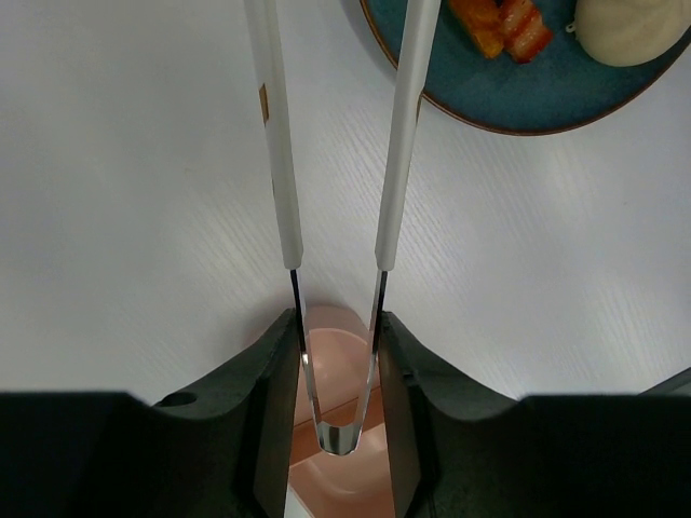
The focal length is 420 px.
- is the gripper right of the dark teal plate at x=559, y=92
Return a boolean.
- false
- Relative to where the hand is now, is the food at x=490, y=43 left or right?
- The answer is right.
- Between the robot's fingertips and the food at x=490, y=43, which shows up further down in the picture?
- In the picture, the robot's fingertips appear further down.
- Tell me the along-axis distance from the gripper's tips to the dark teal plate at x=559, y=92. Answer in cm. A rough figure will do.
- 16 centimeters more.
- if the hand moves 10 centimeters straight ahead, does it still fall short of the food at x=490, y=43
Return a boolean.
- true
